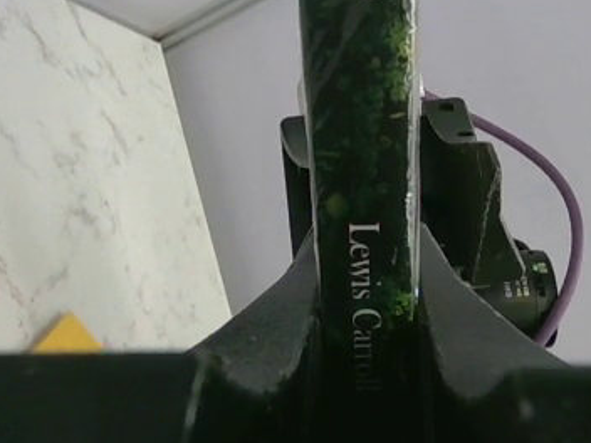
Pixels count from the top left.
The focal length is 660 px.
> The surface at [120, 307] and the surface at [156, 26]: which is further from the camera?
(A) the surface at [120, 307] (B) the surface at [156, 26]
(B)
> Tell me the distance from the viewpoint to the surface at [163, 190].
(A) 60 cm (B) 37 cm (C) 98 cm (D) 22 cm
(C)
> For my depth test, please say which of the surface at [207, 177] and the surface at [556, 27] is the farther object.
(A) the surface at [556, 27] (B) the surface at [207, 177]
(B)
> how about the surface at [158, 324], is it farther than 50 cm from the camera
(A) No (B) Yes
(B)
